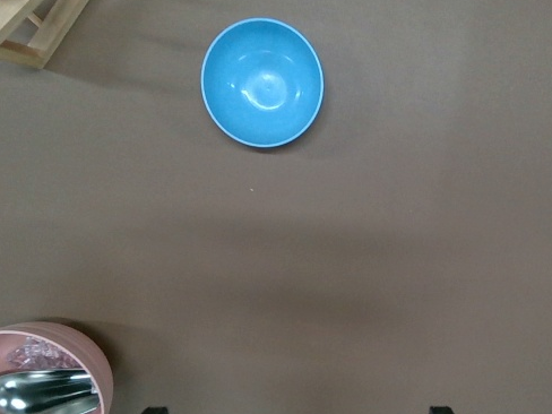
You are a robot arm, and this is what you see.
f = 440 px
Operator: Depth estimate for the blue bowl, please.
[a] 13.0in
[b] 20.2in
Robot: b
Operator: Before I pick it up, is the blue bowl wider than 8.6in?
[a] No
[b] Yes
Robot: a
